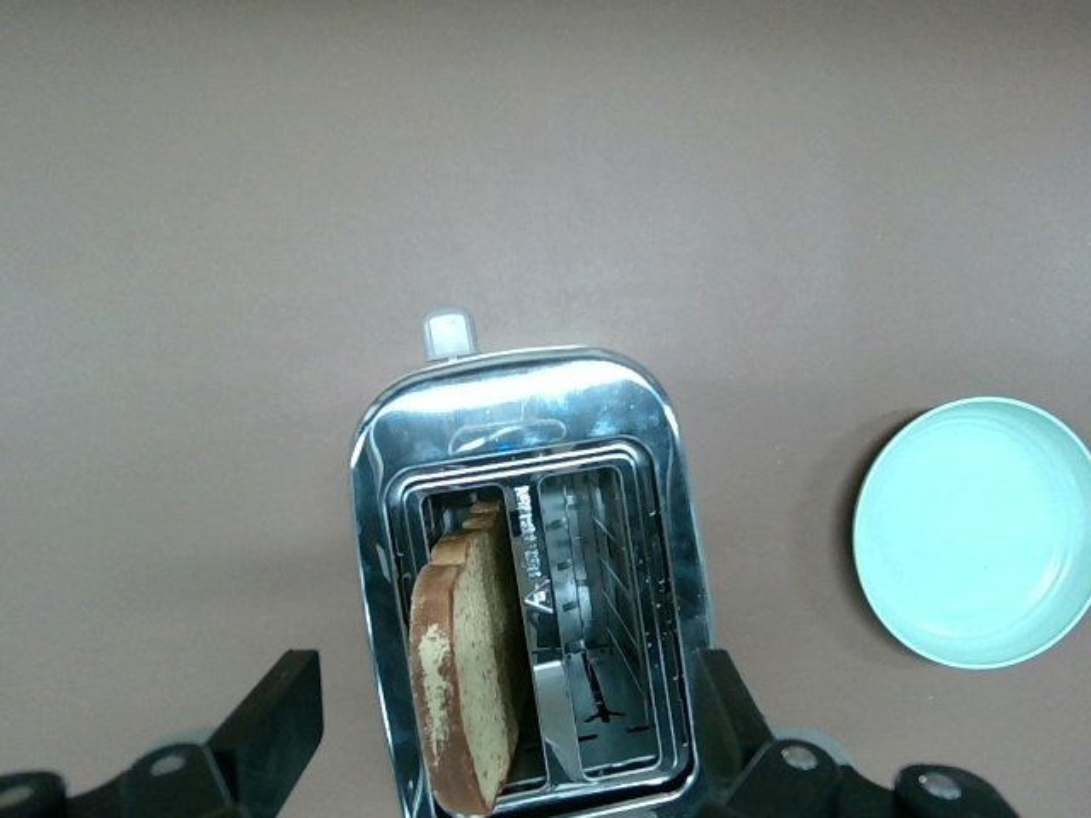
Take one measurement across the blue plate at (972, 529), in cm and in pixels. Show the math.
True size ≈ 19.7 cm
Edges: (972, 399), (972, 667)
Size in the image = 667 − 399 = 268 px
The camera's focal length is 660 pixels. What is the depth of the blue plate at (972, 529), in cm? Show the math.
Distance from the camera = focal length × true size ÷ size in the image = 660 × 19.7 ÷ 268 = 48.5 cm
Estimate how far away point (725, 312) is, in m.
0.480
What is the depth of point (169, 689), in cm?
45.6
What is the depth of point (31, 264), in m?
0.444
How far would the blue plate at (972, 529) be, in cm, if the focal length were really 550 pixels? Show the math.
Distance from the camera = focal length × true size ÷ size in the image = 550 × 19.7 ÷ 268 = 40.4 cm
